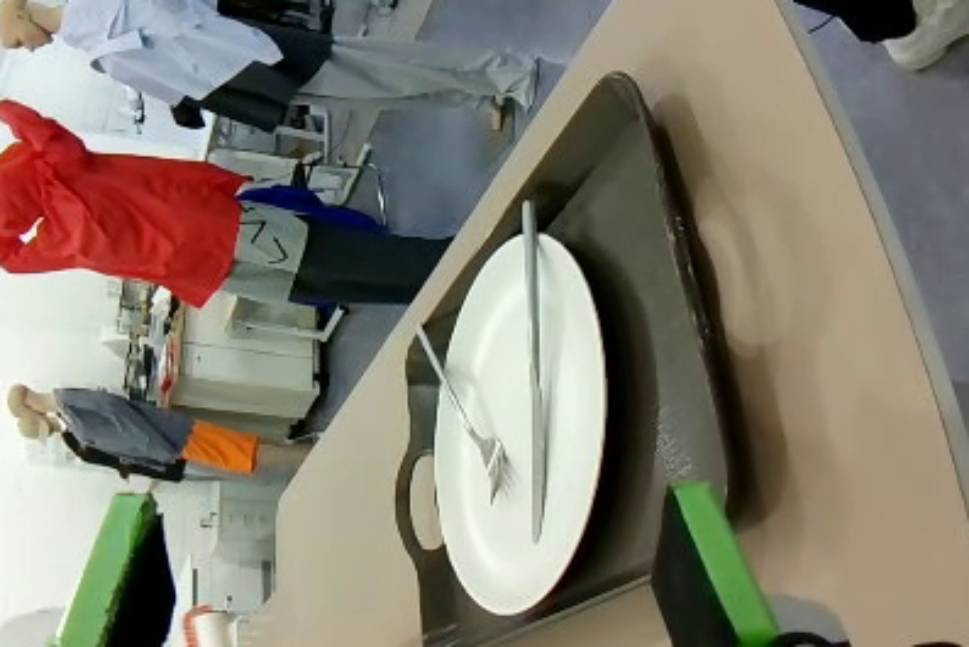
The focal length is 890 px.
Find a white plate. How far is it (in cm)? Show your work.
Location: (511, 572)
Edges: (519, 238), (519, 611)
Apparent size = 611 − 238 = 373 px
True size ≈ 25.4 cm
Depth = focal length × true size / apparent size = 890 × 25.4 / 373 = 60.6 cm
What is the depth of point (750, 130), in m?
0.43
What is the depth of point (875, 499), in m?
0.32
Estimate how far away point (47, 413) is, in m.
4.41
